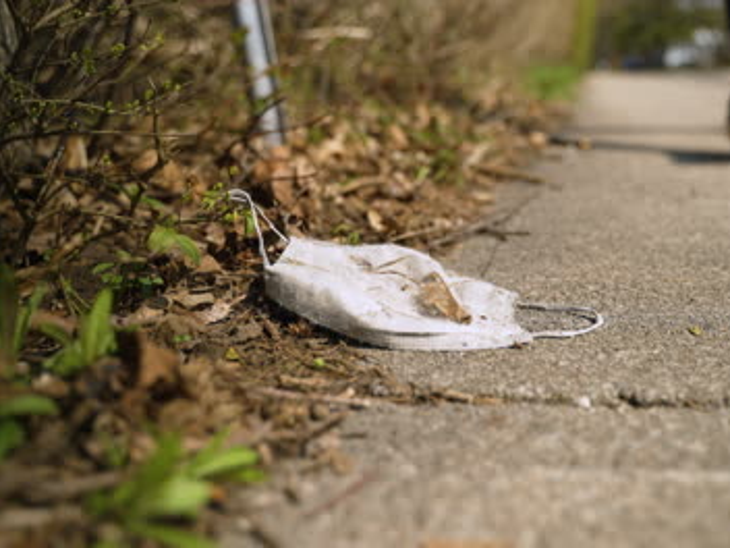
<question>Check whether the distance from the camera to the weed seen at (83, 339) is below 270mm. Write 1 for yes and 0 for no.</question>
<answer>0</answer>
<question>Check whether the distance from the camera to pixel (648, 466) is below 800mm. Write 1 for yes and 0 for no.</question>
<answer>1</answer>
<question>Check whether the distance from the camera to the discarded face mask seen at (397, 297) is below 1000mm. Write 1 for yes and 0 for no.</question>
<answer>1</answer>
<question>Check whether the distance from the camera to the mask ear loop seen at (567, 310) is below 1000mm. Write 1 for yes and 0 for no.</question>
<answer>1</answer>
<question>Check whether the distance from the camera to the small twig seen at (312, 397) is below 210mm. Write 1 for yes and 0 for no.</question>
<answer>0</answer>
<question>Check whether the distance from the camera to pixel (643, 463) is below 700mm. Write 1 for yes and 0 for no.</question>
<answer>1</answer>
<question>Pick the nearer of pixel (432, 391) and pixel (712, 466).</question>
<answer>pixel (712, 466)</answer>
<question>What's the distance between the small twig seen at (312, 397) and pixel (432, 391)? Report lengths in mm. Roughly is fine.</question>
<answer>~69mm</answer>
